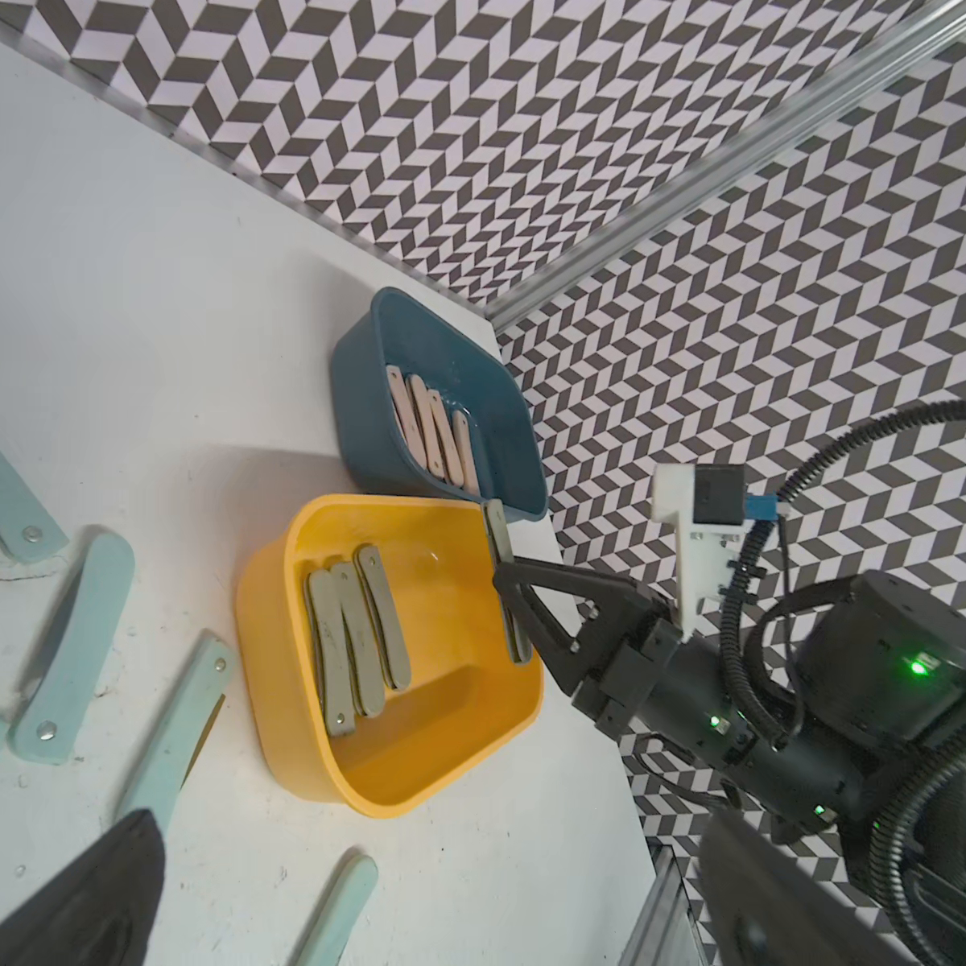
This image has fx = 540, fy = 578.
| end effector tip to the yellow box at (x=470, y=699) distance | 36 centimeters |
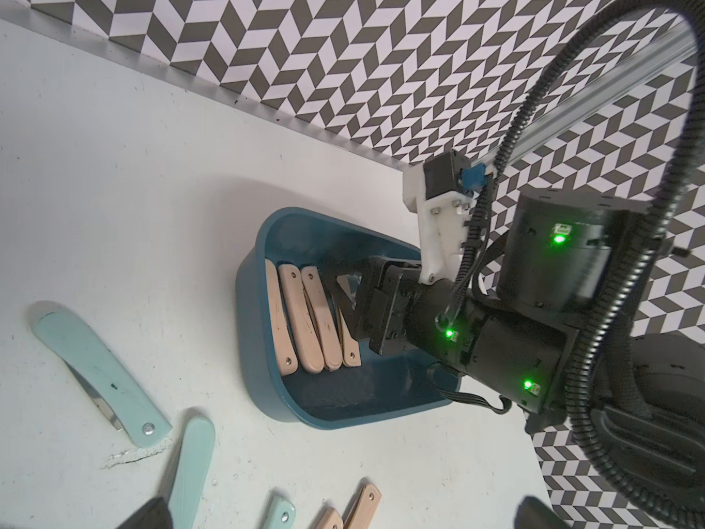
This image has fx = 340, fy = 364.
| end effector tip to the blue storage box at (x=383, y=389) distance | 31 centimeters |
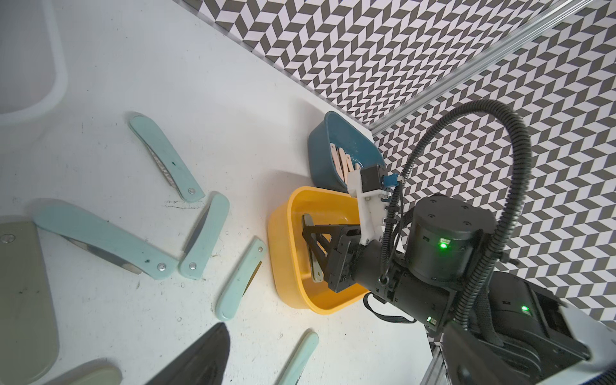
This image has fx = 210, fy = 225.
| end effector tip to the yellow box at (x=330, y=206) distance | 32 centimeters |
